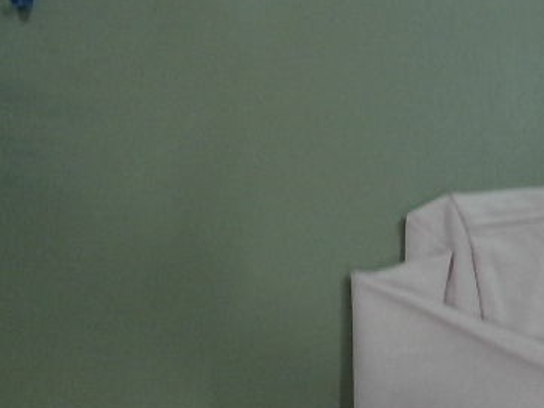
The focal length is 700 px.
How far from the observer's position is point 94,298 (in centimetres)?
25.9

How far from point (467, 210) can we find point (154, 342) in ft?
0.47

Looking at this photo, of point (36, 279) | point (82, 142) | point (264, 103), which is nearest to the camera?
point (36, 279)

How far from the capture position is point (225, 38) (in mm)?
309

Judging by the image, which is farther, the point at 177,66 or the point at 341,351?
the point at 177,66

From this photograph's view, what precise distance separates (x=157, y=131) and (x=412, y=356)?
13.6 centimetres

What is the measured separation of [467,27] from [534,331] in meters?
0.15

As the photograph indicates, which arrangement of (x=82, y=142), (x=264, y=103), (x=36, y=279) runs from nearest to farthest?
(x=36, y=279)
(x=82, y=142)
(x=264, y=103)

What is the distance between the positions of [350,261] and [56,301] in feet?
0.37

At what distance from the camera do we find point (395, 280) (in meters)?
0.28

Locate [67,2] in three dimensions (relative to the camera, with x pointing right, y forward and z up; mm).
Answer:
(-86, 302, 85)

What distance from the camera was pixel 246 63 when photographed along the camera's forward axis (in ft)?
1.01

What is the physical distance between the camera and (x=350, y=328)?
0.27m

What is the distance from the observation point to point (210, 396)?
0.25 meters

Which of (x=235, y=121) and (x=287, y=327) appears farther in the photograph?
(x=235, y=121)

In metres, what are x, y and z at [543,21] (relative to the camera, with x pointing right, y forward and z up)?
(0.136, 0.345, 0.091)

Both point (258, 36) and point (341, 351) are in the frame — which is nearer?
point (341, 351)

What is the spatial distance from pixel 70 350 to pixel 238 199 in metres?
0.09

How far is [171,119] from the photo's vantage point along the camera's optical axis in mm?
291

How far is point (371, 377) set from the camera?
0.27 meters

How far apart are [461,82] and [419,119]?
3.1cm

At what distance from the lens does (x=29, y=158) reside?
0.900 ft

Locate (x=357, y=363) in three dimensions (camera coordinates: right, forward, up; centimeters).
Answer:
(3.3, 26.7, -6.1)
